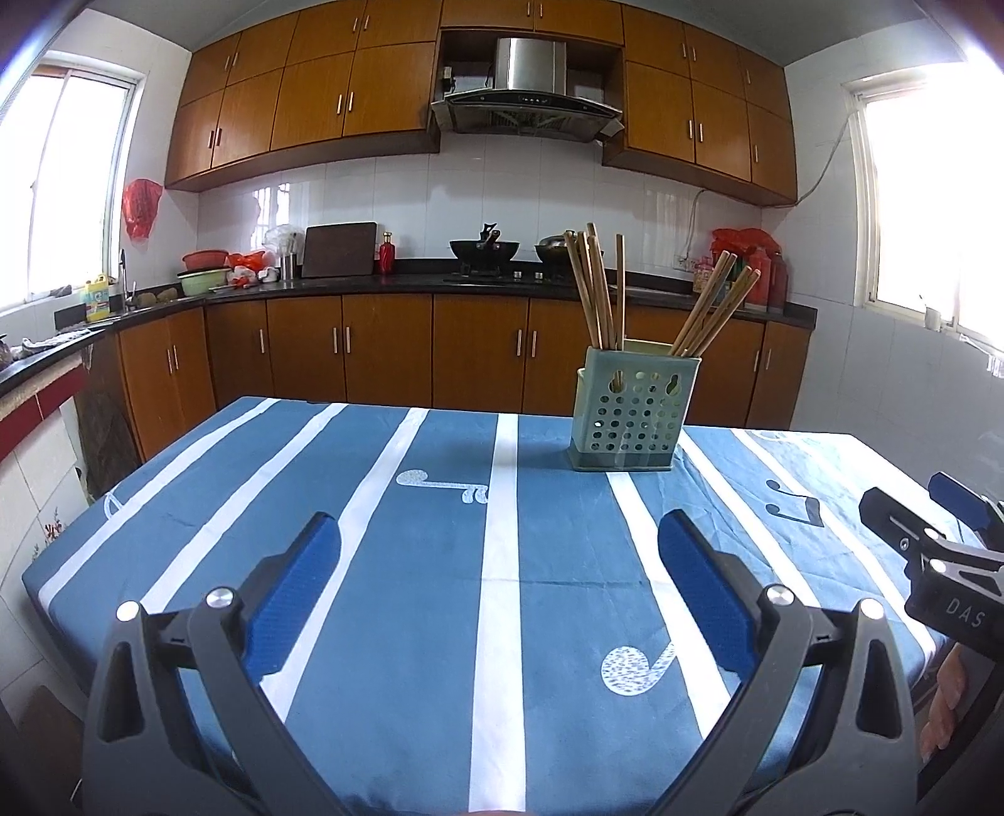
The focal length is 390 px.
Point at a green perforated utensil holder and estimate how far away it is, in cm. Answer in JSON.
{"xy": [632, 395], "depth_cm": 38.9}
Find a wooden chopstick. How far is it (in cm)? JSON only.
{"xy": [726, 259], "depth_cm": 30.4}
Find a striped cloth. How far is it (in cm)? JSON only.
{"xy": [500, 644], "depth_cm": 20.8}
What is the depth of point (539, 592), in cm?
25.2
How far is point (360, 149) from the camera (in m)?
1.488
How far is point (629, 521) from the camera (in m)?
0.335
